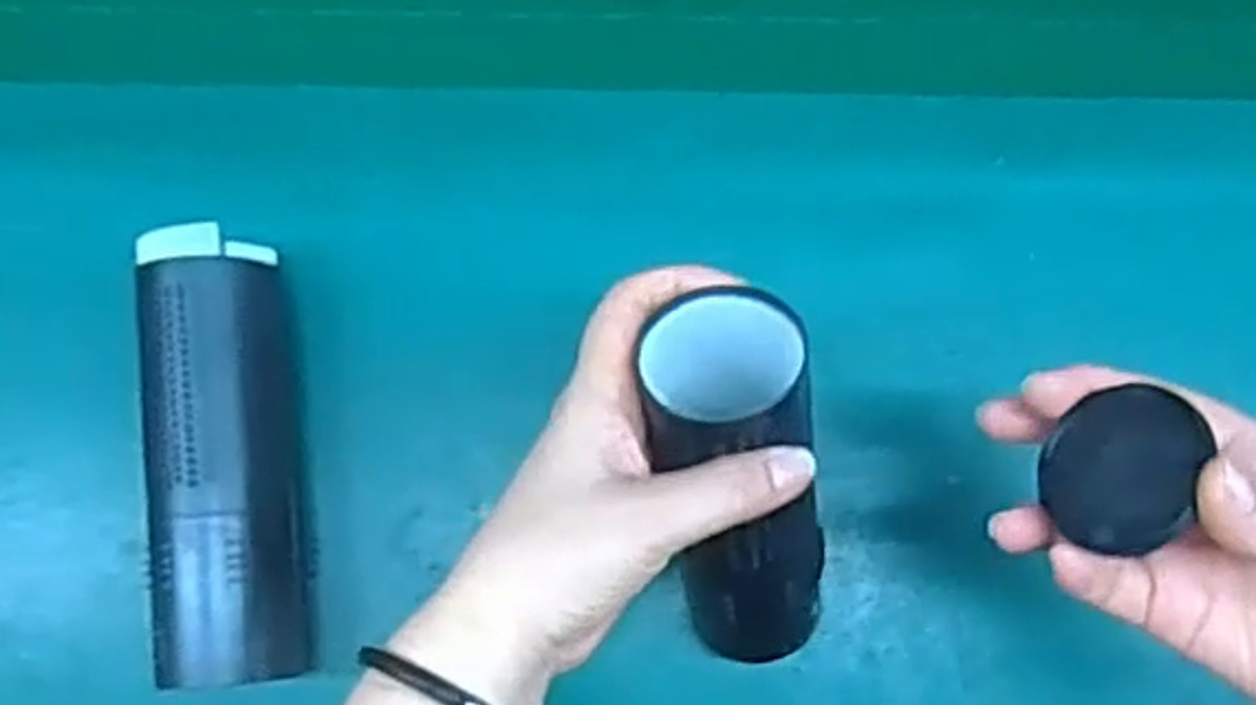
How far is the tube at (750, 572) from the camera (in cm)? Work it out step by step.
Opposite edges: (715, 288), (746, 663)
True size ≈ 13.3 cm
Apparent size = √((746 − 715)² + (663 − 288)²) = 376 px
Focal length ≈ 1340 px
Depth = focal length × true size / apparent size = 1340 × 13.3 / 376 = 47.4 cm
